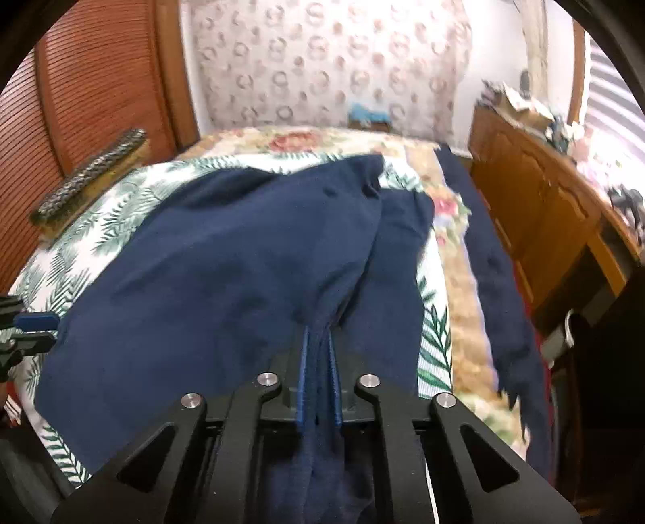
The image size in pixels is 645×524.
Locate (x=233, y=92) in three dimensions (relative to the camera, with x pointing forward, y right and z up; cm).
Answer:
(170.6, -72.3, 155.1)

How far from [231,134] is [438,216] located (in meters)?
1.241

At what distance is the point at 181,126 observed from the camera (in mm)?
1208

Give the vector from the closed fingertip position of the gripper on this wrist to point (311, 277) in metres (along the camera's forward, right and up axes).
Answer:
(0.006, -0.003, 0.031)

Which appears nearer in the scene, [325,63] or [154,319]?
[154,319]

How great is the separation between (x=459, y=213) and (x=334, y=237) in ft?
2.358

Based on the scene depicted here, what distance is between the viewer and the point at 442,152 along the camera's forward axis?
1.100 m

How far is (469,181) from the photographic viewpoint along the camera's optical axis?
87.1 centimetres

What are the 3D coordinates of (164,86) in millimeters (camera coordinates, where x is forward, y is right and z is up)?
(919, -849, 1023)

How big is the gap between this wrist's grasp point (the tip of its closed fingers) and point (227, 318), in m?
0.051

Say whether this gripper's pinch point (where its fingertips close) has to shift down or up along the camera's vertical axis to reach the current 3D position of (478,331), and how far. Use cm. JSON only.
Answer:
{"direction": "down", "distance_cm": 9.1}

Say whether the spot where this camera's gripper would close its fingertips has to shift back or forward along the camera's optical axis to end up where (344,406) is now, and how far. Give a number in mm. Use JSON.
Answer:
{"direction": "back", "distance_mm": 63}

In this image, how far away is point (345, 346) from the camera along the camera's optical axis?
0.094 meters

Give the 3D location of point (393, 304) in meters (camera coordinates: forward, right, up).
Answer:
(0.144, 0.047, -0.022)

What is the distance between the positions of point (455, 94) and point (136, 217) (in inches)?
85.68

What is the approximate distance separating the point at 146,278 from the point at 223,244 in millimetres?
73

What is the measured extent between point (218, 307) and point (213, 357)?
29 mm

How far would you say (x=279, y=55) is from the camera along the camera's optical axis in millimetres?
1432

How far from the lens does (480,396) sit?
32.3 cm

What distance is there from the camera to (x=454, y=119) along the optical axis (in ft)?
5.039

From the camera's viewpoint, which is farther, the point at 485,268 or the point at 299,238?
the point at 485,268

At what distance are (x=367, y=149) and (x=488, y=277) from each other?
82.6 cm

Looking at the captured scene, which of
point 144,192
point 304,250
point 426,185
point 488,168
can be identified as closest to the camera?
point 304,250

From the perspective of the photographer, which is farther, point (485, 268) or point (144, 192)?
point (485, 268)

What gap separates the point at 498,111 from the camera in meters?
1.082

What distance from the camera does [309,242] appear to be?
15.0cm

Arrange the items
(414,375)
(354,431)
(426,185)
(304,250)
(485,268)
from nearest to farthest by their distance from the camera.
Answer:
(354,431) → (414,375) → (304,250) → (485,268) → (426,185)
